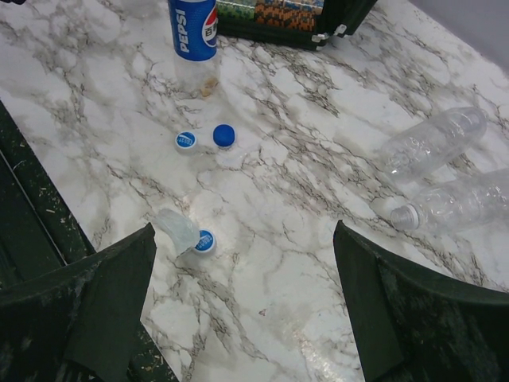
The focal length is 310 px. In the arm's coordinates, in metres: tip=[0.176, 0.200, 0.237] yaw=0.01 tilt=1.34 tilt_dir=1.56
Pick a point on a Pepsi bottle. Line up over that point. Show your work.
Pepsi bottle: pixel (193, 17)
Where the gripper would land: (234, 300)
Error right in the picture ≈ -0.053 m
Error up in the picture ≈ 0.283 m
Picture right, in the arm's axes = (cos(yaw), sin(yaw)) = (cos(0.01), sin(0.01)) = (1.000, 0.010)
Picture up, in the arm's axes = (-sin(yaw), cos(yaw)) = (-0.010, 1.000)
Move = error right · picture right + error up · picture up = -0.053 · (1.000, 0.010) + 0.283 · (-0.010, 1.000) = (-0.056, 0.282) m
Target = tip + move = (0.176, 0.200) + (-0.056, 0.282) = (0.120, 0.482) m
Distance to move = √((-0.056)² + 0.282²) = 0.288 m
Lined up before moving (within 0.02 m)? 0.288 ≥ 0.02, so no
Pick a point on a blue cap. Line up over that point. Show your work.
Blue cap: pixel (223, 135)
Where the gripper would land: (234, 300)
Error right in the picture ≈ -0.018 m
Error up in the picture ≈ 0.212 m
Picture right, in the arm's axes = (cos(yaw), sin(yaw)) = (cos(0.01), sin(0.01)) = (1.000, 0.010)
Picture up, in the arm's axes = (-sin(yaw), cos(yaw)) = (-0.010, 1.000)
Move = error right · picture right + error up · picture up = -0.018 · (1.000, 0.010) + 0.212 · (-0.010, 1.000) = (-0.020, 0.212) m
Target = tip + move = (0.176, 0.200) + (-0.020, 0.212) = (0.156, 0.412) m
Distance to move = √((-0.020)² + 0.212²) = 0.213 m
Lined up before moving (within 0.02 m)? 0.213 ≥ 0.02, so no
